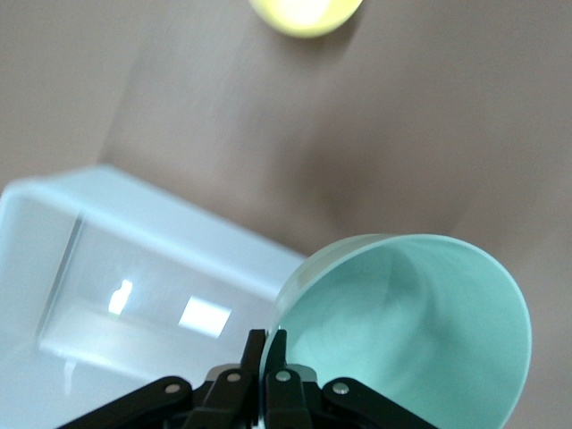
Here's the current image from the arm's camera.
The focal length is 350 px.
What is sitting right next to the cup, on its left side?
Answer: A whitish rectangular bin is to the left of the cup.
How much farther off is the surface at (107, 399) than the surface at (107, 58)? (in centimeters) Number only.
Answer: 8.7
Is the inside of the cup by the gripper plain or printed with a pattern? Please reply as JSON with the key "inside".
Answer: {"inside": "plain"}
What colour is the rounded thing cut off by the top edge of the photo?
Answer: It is yellow.
